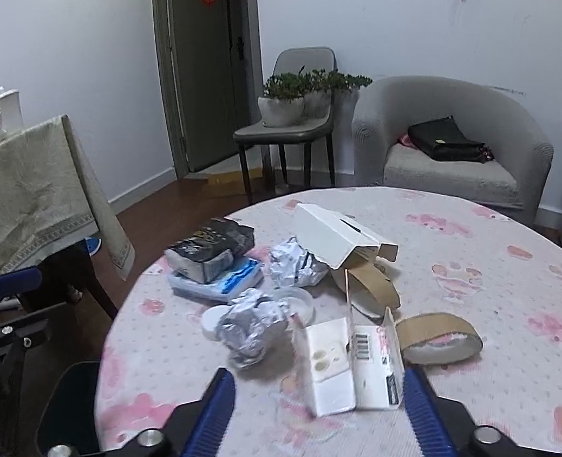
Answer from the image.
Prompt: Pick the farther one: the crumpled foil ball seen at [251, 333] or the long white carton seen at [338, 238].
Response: the long white carton

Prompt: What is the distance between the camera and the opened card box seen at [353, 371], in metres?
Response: 0.195 m

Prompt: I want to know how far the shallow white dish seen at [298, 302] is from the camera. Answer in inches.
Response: 10.3 in

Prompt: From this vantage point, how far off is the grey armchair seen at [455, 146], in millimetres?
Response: 1110 mm

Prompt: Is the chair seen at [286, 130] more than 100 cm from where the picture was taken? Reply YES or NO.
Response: YES

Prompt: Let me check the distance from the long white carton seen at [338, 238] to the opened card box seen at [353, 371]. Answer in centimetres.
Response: 10.1 cm

